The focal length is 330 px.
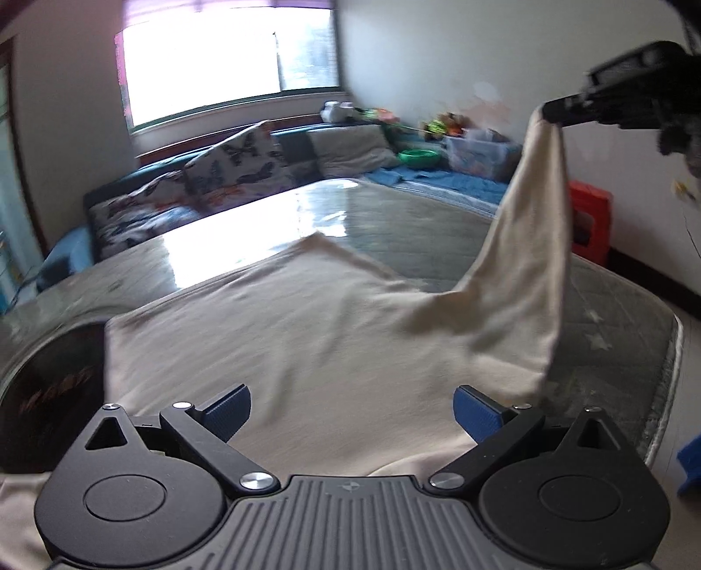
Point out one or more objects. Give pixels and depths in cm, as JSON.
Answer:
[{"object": "cream garment", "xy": [307, 333], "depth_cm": 25.6}]

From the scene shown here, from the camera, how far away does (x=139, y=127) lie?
1.90 meters

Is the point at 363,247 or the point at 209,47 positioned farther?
the point at 209,47

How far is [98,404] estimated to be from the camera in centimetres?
20.9

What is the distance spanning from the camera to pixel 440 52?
179.0 centimetres

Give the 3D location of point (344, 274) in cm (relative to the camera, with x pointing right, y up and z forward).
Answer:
(-0.8, 3.4, 32.5)

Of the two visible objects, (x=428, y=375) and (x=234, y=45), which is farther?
(x=234, y=45)

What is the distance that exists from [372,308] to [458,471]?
0.700ft

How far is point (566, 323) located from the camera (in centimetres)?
24.8

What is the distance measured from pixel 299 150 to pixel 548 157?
215.4 centimetres

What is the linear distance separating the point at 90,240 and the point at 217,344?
1.72 metres

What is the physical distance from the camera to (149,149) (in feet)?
6.49

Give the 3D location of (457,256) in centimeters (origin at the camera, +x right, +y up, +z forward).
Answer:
(12.0, 6.0, 35.7)

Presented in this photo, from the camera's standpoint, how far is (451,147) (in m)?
1.88

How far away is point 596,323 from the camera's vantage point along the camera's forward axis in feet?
0.79

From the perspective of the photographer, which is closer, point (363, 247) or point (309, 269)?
point (309, 269)

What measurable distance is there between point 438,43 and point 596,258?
1.86 m

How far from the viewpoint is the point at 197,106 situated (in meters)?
2.15
